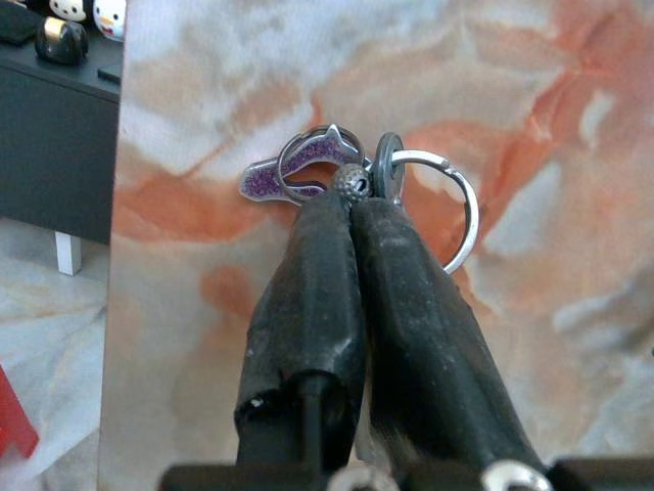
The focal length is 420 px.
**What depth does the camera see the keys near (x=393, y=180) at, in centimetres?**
12.2 cm

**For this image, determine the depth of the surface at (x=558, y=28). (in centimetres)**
11.1 cm

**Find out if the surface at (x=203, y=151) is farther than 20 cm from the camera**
no

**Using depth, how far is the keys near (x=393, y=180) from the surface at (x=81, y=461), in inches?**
36.5 in

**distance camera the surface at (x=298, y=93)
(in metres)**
0.117 m

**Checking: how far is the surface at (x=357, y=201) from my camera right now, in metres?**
0.116 m

